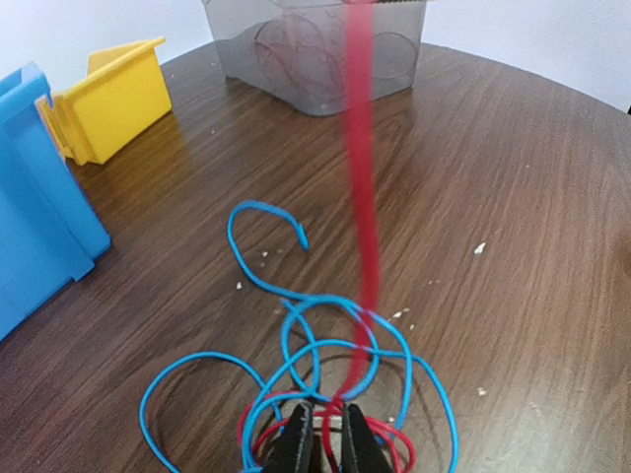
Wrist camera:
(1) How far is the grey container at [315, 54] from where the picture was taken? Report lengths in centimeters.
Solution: It's about 21.2 cm away.
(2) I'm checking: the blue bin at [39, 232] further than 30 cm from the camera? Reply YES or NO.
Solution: NO
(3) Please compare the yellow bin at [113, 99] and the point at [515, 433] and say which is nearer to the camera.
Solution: It's the point at [515, 433].
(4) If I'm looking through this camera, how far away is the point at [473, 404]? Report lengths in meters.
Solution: 0.112 m from the camera.
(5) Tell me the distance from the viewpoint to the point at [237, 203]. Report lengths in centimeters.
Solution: Roughly 19.5 cm from the viewpoint.
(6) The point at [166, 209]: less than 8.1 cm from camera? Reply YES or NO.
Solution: NO
